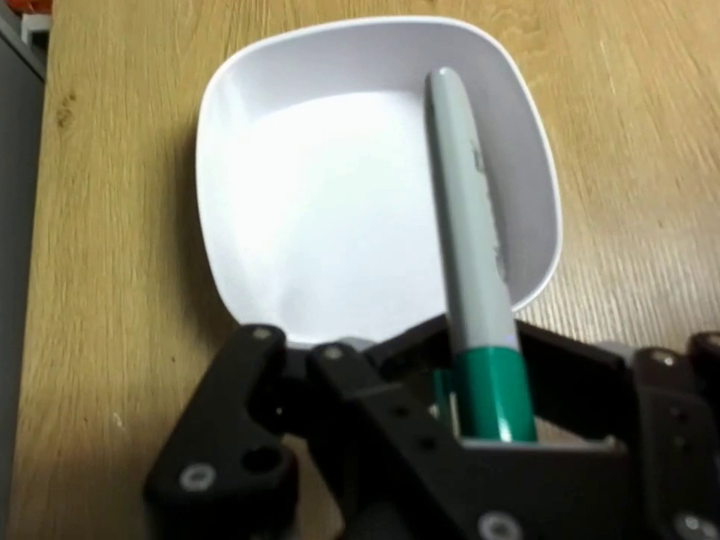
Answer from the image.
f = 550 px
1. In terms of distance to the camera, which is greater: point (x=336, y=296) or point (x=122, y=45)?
Point (x=122, y=45).
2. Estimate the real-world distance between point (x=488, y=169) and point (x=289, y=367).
0.251 meters.
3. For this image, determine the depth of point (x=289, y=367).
0.126 meters.
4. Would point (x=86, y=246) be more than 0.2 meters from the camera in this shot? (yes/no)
Yes.
